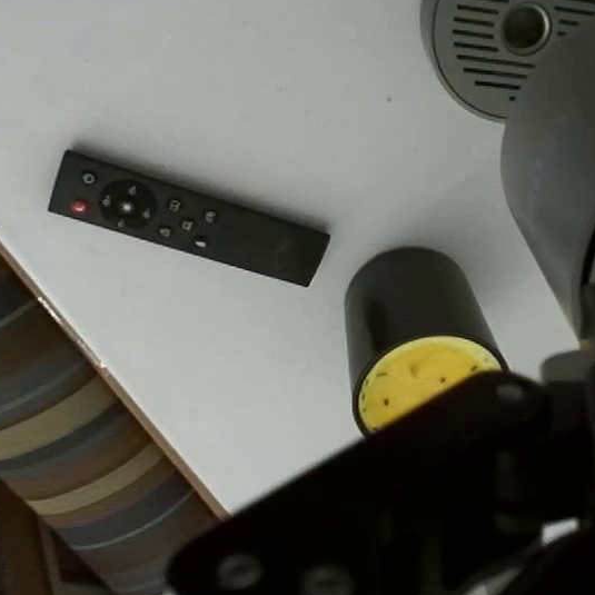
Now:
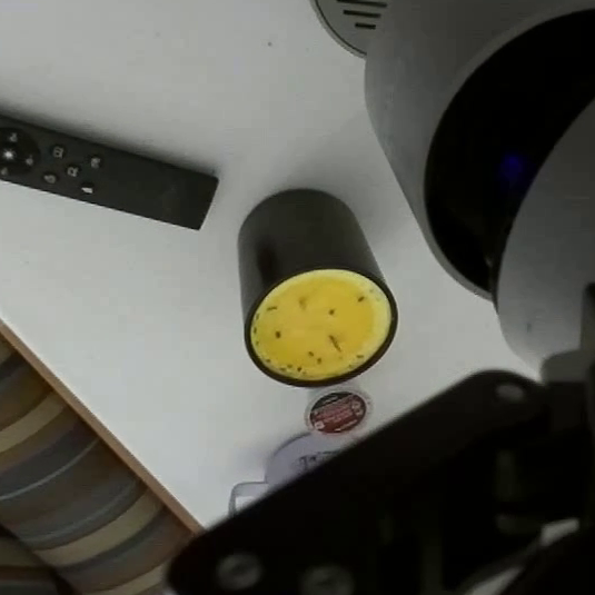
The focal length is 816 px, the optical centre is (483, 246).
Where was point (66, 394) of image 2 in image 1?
[165, 446]
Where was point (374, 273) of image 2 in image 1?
[488, 339]
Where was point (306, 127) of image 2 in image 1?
[420, 184]
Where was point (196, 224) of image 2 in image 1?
[305, 280]
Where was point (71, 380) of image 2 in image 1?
[171, 433]
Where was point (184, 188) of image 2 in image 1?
[295, 244]
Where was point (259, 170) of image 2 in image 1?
[371, 228]
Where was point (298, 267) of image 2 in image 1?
[412, 332]
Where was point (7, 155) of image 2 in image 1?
[125, 207]
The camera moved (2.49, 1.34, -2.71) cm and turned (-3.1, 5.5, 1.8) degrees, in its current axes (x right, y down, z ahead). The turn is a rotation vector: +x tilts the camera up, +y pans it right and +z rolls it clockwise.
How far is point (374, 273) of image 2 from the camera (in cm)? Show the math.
Same point in image 1: (488, 339)
Lens distortion: small
Corrected for the turn = (488, 339) rotated by (3.1, -5.5, -1.8) degrees = (412, 296)
Shift in x = 412 - 374 = 38 px
Pixels from centre = 412 - 483 = -71 px
Depth = (focal length * move right - pixels from centre * move ahead) / shift = (816 * 2.49 - (-71) * (-2.71)) / 38 = (2031.84 - 192.41) / 38 = 1839.43 / 38 = 48.4 cm
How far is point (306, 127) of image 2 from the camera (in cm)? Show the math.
Same point in image 1: (420, 184)
Lens distortion: small
Corrected for the turn = (420, 184) rotated by (3.1, -5.5, -1.8) degrees = (337, 142)
Shift in x = 337 - 306 = 31 px
Pixels from centre = 337 - 483 = -146 px
Depth = (focal length * move right - pixels from centre * move ahead) / shift = (816 * 2.49 - (-146) * (-2.71)) / 31 = (2031.84 - 395.66) / 31 = 1636.18 / 31 = 52.8 cm
